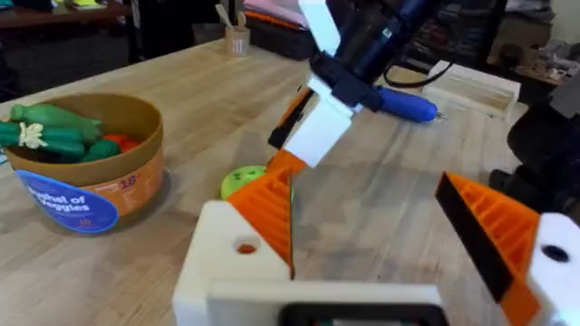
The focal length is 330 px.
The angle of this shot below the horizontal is 36 degrees.
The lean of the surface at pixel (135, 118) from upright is 12 degrees.
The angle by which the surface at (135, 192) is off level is 85 degrees.
